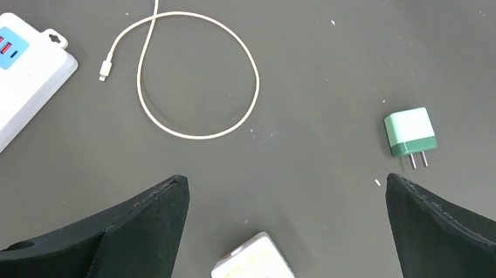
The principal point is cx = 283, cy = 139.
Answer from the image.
What move, in millimetres along the camera axes (x forward, y right, z up), would bring the gripper's fingertips exactly to the power strip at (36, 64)? -> (178, -241, 92)
What is the vector from the point where the gripper's fingertips close together to the green charger? Camera axes: x forward, y right, z up. Unit: millimetres. -> (196, 128, 26)
